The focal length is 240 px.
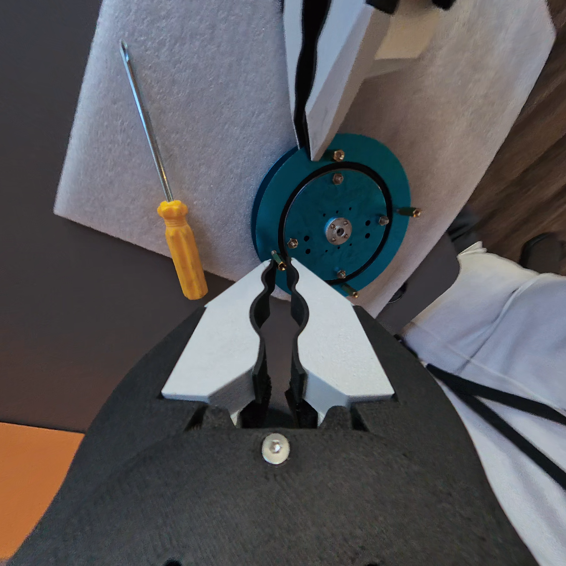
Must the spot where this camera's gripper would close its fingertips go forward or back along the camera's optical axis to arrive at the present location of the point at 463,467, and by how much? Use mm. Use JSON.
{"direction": "back", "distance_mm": 102}

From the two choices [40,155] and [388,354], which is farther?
[40,155]

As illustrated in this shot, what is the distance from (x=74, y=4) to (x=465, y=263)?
47.3 cm

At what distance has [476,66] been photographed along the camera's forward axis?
173 mm

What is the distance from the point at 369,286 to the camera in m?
0.240

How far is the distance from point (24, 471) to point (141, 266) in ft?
0.619

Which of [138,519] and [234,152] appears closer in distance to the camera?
[138,519]

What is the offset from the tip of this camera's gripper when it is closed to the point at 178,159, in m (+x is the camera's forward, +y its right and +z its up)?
(-0.006, -0.064, 0.061)

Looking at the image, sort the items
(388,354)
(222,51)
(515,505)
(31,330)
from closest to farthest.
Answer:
1. (388,354)
2. (222,51)
3. (31,330)
4. (515,505)

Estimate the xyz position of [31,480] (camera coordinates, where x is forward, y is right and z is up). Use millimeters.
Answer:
(185, -196, -154)

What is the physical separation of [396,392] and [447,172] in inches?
8.52

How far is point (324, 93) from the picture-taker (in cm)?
11.2

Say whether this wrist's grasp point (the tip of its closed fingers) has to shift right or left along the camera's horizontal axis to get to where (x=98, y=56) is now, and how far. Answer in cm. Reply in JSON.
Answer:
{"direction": "left", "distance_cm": 9.0}

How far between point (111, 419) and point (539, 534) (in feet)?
1.313

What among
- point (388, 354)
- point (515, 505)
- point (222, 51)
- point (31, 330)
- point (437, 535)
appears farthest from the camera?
point (515, 505)

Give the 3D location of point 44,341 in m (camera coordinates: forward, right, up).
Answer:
(0.180, -0.180, -0.044)

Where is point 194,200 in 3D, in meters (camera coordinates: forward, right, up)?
(0.160, -0.059, 0.055)

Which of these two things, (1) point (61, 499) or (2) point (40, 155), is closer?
(1) point (61, 499)

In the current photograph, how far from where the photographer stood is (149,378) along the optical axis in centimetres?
6.9

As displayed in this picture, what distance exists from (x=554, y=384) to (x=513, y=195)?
136.8 centimetres

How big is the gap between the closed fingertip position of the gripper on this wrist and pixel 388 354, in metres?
0.092

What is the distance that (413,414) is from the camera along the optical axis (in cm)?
6.0

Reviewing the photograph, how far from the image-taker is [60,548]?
0.039m

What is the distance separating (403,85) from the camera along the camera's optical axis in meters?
0.162

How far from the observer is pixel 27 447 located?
0.199 meters

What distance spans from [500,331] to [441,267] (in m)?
0.137

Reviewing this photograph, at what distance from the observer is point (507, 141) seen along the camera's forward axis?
1022 mm
